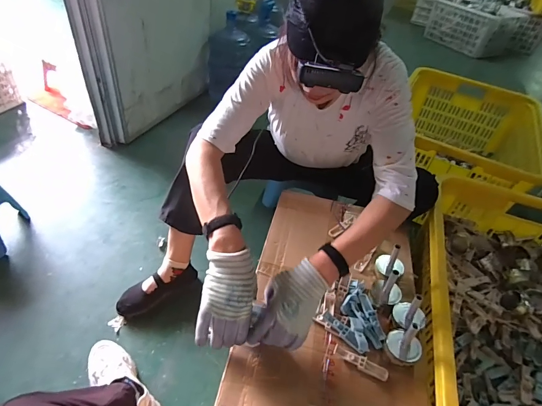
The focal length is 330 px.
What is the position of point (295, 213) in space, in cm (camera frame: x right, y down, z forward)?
(6.3, 2.7, 85.2)

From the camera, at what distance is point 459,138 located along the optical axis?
1.845 m

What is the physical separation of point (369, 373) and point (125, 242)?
2.691 feet

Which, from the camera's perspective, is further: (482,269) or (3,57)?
(3,57)

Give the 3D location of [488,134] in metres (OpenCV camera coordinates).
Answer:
(1.154, -0.362, 1.786)

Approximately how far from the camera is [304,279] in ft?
1.922

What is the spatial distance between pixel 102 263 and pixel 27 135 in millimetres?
773

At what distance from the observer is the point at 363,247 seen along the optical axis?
0.626 m

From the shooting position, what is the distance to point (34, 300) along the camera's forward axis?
0.912 metres

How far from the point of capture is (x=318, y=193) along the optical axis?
1.315 meters

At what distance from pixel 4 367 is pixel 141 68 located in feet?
3.717

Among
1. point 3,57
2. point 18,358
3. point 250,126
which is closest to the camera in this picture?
point 250,126

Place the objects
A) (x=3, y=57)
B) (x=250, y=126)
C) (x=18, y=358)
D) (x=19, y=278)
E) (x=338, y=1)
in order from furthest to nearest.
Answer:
(x=3, y=57) → (x=19, y=278) → (x=18, y=358) → (x=250, y=126) → (x=338, y=1)

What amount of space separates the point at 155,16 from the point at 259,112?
994mm

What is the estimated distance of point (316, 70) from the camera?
510mm

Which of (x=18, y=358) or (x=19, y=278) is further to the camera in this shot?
(x=19, y=278)

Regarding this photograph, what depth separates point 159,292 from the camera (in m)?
0.929

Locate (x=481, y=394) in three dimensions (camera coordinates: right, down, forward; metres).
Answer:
(0.498, 0.455, 0.798)

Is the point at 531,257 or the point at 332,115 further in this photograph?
the point at 531,257

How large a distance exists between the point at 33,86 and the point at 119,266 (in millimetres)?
1083

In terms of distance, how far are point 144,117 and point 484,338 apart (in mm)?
1478

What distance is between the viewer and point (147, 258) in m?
1.053

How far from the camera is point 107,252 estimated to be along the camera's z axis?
1036 millimetres
